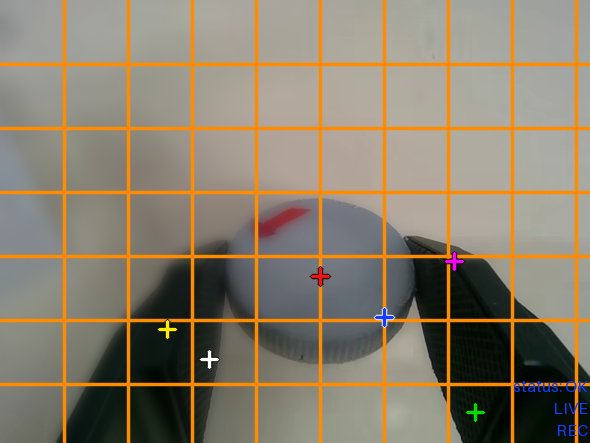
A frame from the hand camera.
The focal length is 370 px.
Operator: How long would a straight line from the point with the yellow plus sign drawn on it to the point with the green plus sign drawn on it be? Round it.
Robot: The distance is about 0.06 m.
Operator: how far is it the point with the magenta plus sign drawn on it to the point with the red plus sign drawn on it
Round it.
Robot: Roughly 0.03 m.
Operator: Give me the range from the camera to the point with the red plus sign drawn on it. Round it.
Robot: Somewhere near 0.09 m.
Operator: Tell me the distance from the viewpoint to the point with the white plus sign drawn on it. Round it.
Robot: Its depth is about 0.07 m.
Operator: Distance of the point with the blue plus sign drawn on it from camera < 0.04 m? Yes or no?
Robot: no
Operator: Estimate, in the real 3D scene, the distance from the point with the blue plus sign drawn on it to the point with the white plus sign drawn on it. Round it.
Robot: approx 0.04 m
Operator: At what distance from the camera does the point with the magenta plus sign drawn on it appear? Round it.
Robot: 0.07 m from the camera.
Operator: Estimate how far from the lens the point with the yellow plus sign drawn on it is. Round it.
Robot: Estimated at 0.06 m.
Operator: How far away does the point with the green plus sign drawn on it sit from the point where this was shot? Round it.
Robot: That's 0.07 m.
